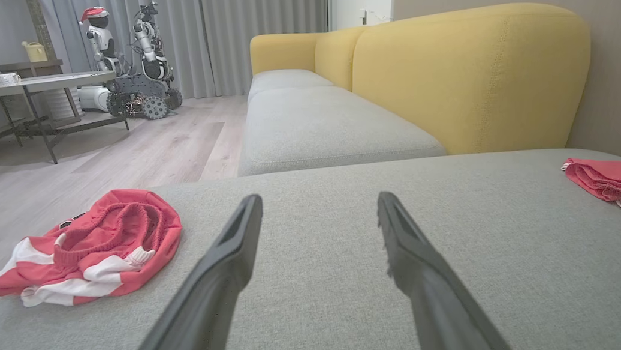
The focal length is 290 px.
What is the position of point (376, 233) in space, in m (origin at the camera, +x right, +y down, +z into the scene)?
(0.080, 0.071, 0.353)

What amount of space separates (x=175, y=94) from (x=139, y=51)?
52.1cm

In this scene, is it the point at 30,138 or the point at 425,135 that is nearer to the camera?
the point at 425,135

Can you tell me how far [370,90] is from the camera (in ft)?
4.702

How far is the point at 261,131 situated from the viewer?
90.5cm

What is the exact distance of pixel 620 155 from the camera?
669 millimetres

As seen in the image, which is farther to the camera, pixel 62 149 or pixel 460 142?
pixel 62 149

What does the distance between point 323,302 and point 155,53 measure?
9.867 ft

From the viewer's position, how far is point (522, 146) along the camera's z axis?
29.68 inches

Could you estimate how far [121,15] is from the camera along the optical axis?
10.499 ft

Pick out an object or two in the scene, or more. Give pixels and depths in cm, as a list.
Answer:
- low table (42, 82): 160.1 cm

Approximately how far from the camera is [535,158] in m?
0.569

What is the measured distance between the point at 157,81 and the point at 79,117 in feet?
2.600

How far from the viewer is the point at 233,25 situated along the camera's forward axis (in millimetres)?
3412

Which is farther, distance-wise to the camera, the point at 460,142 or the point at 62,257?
the point at 460,142

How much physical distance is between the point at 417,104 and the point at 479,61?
29.5cm

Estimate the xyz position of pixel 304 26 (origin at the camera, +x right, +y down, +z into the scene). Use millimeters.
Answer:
(-67, -1793, 3529)

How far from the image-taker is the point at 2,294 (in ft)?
0.917
